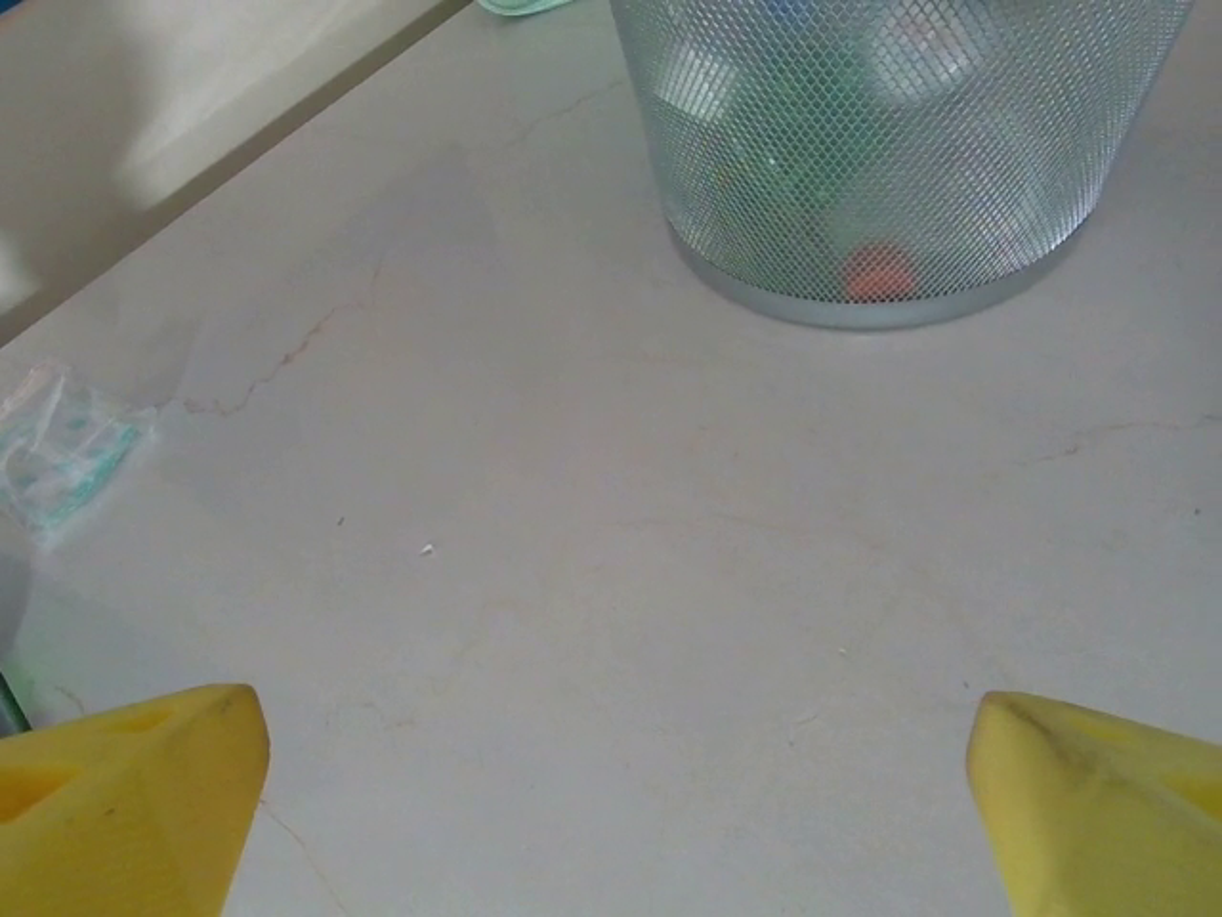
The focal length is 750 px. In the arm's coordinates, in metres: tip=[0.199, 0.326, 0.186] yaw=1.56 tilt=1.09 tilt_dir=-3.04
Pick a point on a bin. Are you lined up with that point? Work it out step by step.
Bin: at (898, 153)
Where the gripper would land, going straight down: (724, 881)
Gap right in the image ≈ 0.086 m
Gap up in the image ≈ 0.216 m
Image right, in the arm's axes = (cos(yaw), sin(yaw)) = (cos(1.56), sin(1.56)) = (0.011, 1.000)
Image up, in the arm's axes = (-sin(yaw), cos(yaw)) = (-1.000, 0.011)
Move = gap right × image right + gap up × image up = 0.086 × (0.011, 1.000) + 0.216 × (-1.000, 0.011) = (-0.215, 0.088) m
Goal = tip + move = (0.199, 0.326) + (-0.215, 0.088) = (-0.016, 0.414) m
Length of the move = √((-0.215)² + 0.088²) = 0.232 m
Lined up (within 0.02 m)? 0.232 ≥ 0.02, so no
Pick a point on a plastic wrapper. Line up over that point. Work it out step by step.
Plastic wrapper: at (58, 447)
Where the gripper would land, going straight down: (724, 881)
Gap right in the image ≈ -0.343 m
Gap up in the image ≈ 0.207 m
Image right, in the arm's axes = (cos(yaw), sin(yaw)) = (cos(1.56), sin(1.56)) = (0.011, 1.000)
Image up, in the arm's axes = (-sin(yaw), cos(yaw)) = (-1.000, 0.011)
Move = gap right × image right + gap up × image up = -0.343 × (0.011, 1.000) + 0.207 × (-1.000, 0.011) = (-0.211, -0.341) m
Goal = tip + move = (0.199, 0.326) + (-0.211, -0.341) = (-0.012, -0.015) m
Length of the move = √((-0.211)² + (-0.341)²) = 0.401 m
Lined up already (within 0.02 m)? 0.401 ≥ 0.02, so no
